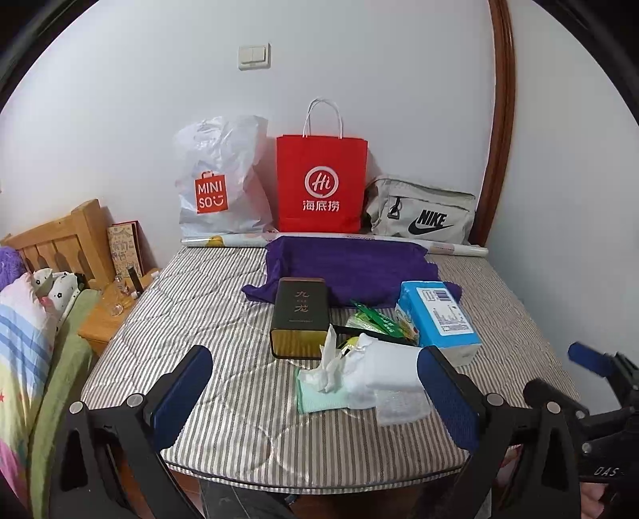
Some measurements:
From the lens, the green packet at (376, 319) is about 0.360 m away.
The distance of point (342, 319) from the white Miniso bag at (220, 180) is about 0.424 m.
In terms of distance to the camera, between the paper roll at (224, 240) and the pale green cloth at (320, 395) the larger belongs to the paper roll.
Looking through the camera, the folded white cloth at (383, 371) is about 0.247 m away.
The distance from the camera to the dark tin at (300, 315) is 0.328 m.
The image puts the crumpled tissue at (330, 359) at a depth of 0.291 m.
Seen from the camera, the red paper bag at (322, 184) lies at a depth of 0.599 m.
